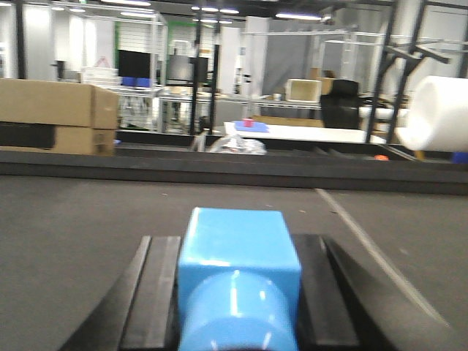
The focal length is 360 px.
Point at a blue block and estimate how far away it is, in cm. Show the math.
Position in the image: (239, 273)
Opposite edges: (178, 279), (300, 279)
Apparent span = 300 − 178 = 122 px
Real span ≈ 2.9 cm
Distance = focal length × real span ÷ apparent span = 360 × 2.9 ÷ 122 = 8.6 cm
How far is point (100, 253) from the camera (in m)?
0.72
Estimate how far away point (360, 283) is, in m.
0.09
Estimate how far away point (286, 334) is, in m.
0.07
